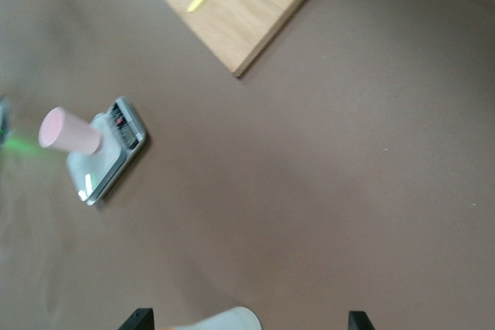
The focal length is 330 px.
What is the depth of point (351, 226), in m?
0.423
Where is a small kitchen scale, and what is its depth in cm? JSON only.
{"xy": [94, 172], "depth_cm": 66.9}
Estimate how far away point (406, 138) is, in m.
0.407
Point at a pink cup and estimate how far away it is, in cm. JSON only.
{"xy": [63, 131], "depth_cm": 60.0}
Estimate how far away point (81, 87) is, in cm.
82.8
